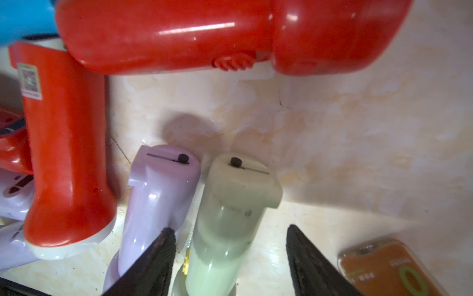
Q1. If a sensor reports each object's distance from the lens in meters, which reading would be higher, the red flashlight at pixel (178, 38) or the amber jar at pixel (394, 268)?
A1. the amber jar

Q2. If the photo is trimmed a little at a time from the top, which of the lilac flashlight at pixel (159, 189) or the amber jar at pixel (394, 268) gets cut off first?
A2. the lilac flashlight

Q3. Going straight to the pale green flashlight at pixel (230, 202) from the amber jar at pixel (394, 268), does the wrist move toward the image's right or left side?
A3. left

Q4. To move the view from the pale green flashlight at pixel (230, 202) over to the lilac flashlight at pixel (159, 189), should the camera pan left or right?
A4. left

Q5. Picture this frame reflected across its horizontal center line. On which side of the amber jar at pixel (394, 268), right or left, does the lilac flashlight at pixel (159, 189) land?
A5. left

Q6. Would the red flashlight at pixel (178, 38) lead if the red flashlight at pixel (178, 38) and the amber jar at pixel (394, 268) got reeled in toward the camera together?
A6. yes

